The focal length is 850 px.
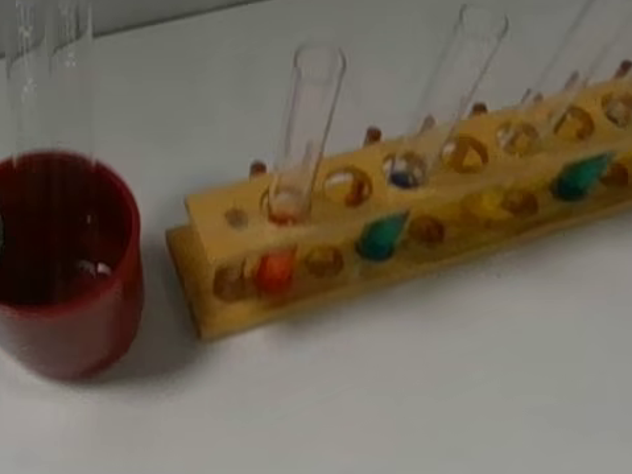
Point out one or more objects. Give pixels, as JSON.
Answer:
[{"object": "empty glass tube", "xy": [48, 75]}]

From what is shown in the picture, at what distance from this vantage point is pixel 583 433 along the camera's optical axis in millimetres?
432

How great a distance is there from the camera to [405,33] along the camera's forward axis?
1.827 ft

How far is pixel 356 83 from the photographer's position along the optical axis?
531mm

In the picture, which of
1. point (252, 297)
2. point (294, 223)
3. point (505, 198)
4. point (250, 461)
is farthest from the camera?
point (505, 198)

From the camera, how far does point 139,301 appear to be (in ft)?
1.328

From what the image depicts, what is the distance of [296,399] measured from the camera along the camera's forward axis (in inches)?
16.76

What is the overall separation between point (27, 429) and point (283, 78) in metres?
0.258

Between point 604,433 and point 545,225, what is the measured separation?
0.117 meters

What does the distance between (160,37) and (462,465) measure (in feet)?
1.035

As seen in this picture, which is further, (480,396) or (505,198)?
(505,198)

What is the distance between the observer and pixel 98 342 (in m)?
0.388

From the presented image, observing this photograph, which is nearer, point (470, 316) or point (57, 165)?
point (57, 165)

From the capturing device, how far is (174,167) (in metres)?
0.488

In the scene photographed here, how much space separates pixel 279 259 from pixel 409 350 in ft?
0.274

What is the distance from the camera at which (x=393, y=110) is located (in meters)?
0.524

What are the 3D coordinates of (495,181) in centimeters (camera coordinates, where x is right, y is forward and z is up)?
(8.3, 40.3, 2.6)

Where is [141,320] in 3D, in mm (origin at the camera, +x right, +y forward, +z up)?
(-91, 438, -43)
